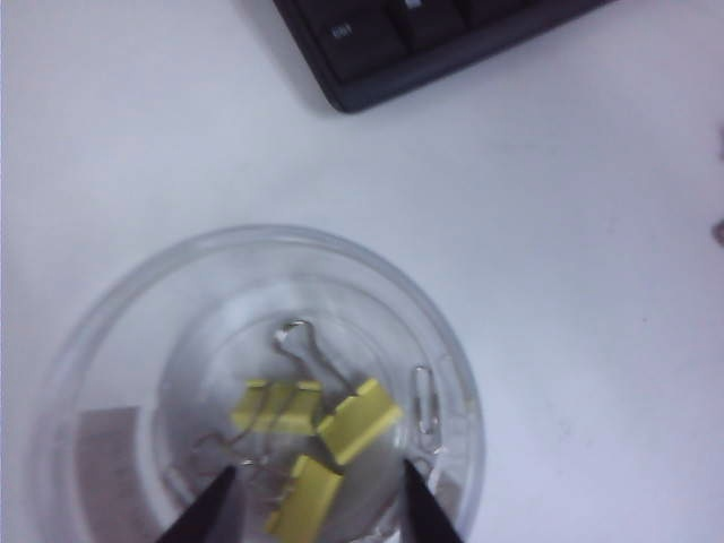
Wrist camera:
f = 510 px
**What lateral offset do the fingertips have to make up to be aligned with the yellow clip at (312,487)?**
1.0 cm left

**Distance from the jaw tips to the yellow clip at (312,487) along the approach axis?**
about 4.5 cm

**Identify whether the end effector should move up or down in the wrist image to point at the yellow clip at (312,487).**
down

